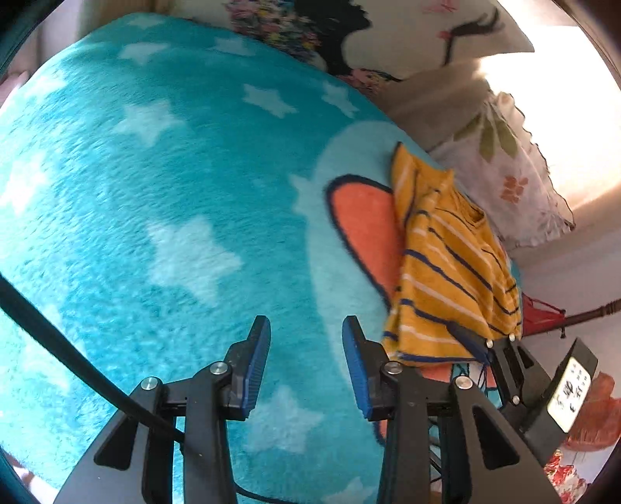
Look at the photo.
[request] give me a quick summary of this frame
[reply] A wrist-camera view shows black gripper fingers over a bed-like surface with a patterned fuzzy cover, some folded striped fabric and a few pillows.
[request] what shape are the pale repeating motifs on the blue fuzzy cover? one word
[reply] Star
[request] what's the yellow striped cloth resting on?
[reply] It's lying on the teal blanket.
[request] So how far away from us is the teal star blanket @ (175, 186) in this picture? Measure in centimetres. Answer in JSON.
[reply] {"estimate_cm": 12.7}
